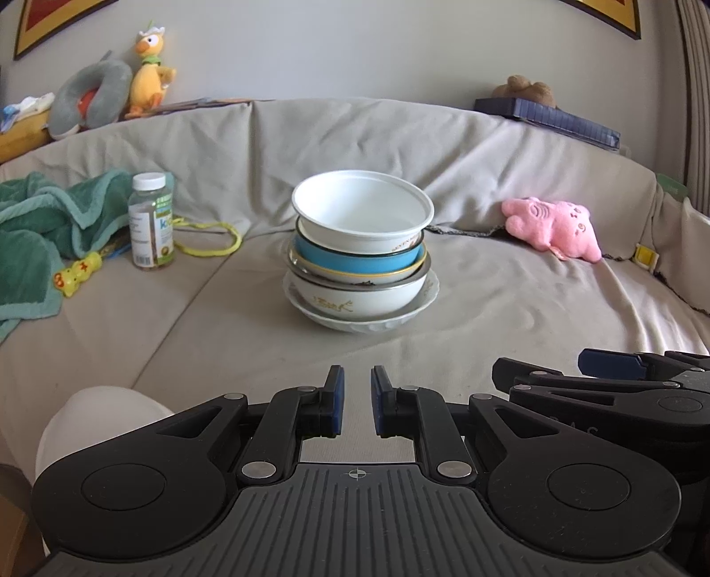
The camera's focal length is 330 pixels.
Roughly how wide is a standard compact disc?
A standard compact disc is about 12 centimetres across.

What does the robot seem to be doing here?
It seems to be stacking or unstacking bowls on a sofa.

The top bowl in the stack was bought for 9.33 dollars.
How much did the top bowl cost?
The top bowl cost 9.33 dollars.

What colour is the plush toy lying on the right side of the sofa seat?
Pink

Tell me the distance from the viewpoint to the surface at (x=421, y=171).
About 66.5 cm.

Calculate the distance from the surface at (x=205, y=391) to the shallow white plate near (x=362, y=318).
About 17.5 cm.

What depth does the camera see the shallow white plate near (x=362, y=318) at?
About 34.0 cm.

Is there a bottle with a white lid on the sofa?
Yes, there is.

